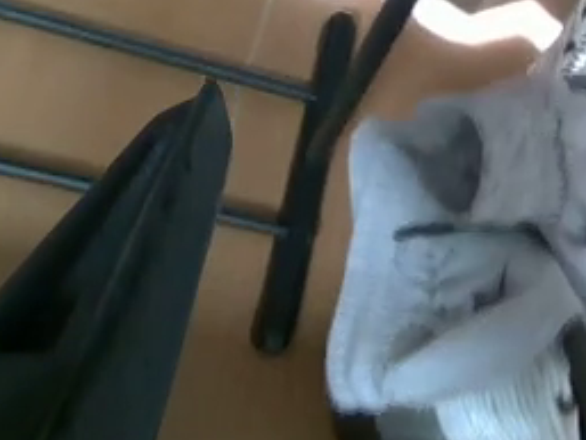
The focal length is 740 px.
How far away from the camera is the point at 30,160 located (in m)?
0.75

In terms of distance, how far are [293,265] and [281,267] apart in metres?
0.01

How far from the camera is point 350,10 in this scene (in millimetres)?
846

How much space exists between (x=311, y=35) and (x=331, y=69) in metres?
0.05

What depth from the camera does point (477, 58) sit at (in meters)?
0.86

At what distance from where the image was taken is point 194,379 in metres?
0.75

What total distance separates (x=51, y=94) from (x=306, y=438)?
41.6cm

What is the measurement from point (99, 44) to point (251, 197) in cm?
21.8

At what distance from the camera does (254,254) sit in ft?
2.54

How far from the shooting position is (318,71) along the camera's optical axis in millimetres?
817

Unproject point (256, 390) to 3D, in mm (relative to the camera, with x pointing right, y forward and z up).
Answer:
(-31, 750, -163)

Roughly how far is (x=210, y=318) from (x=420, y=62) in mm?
362

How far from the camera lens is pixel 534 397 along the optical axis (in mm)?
364

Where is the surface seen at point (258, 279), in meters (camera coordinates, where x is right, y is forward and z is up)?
(-0.030, 0.769, -0.058)

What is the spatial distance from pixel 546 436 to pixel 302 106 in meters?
0.51

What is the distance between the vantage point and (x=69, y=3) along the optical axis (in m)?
0.80

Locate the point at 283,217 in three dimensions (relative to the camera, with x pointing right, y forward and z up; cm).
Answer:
(-0.6, 78.0, 0.2)

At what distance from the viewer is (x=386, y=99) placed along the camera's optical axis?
0.84m
